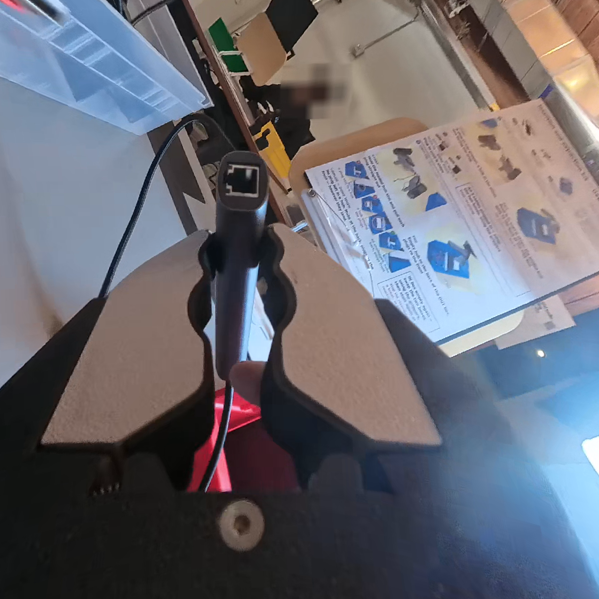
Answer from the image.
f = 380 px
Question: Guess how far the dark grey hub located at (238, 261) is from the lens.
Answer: I'd say 0.116 m.

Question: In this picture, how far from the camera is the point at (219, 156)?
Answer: About 2.202 m from the camera.

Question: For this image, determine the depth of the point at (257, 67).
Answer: Roughly 1.971 m.

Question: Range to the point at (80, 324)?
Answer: About 0.081 m from the camera.

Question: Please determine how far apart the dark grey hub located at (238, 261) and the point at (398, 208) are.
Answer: The distance is about 0.481 m.

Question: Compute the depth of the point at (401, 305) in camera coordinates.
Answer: I'd estimate 0.531 m.

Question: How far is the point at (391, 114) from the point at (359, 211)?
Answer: Close to 4.643 m.

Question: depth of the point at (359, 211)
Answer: 0.542 m from the camera.

